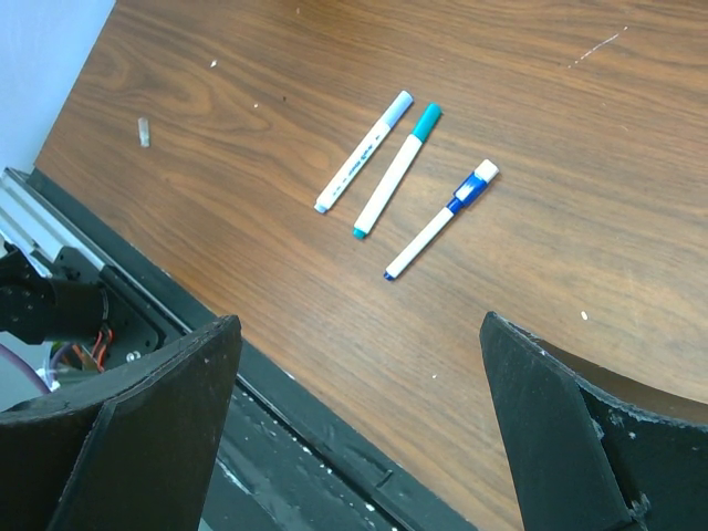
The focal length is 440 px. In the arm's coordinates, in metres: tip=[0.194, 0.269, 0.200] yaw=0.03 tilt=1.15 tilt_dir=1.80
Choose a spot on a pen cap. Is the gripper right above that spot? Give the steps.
Pen cap: pixel (404, 100)
Where the gripper would land: (465, 350)
Error right in the image ≈ -0.037 m
Error up in the image ≈ 0.203 m
Image right, in the arm's axes = (cos(yaw), sin(yaw)) = (cos(0.03), sin(0.03)) = (1.000, 0.030)
Image up, in the arm's axes = (-sin(yaw), cos(yaw)) = (-0.030, 1.000)
Move = error right × image right + error up × image up = -0.037 × (1.000, 0.030) + 0.203 × (-0.030, 1.000) = (-0.043, 0.202) m
Goal = tip + move = (0.194, 0.269) + (-0.043, 0.202) = (0.151, 0.471) m
Distance to move = √((-0.043)² + 0.202²) = 0.207 m
Lined up (within 0.02 m)? 0.207 ≥ 0.02, so no
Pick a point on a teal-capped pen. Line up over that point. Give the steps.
Teal-capped pen: pixel (412, 146)
Where the gripper would land: (465, 350)
Error right in the image ≈ -0.032 m
Error up in the image ≈ 0.160 m
Image right, in the arm's axes = (cos(yaw), sin(yaw)) = (cos(0.03), sin(0.03)) = (1.000, 0.030)
Image up, in the arm's axes = (-sin(yaw), cos(yaw)) = (-0.030, 1.000)
Move = error right × image right + error up × image up = -0.032 × (1.000, 0.030) + 0.160 × (-0.030, 1.000) = (-0.037, 0.159) m
Goal = tip + move = (0.194, 0.269) + (-0.037, 0.159) = (0.157, 0.428) m
Distance to move = √((-0.037)² + 0.159²) = 0.163 m
Lined up already (within 0.02 m)? 0.163 ≥ 0.02, so no
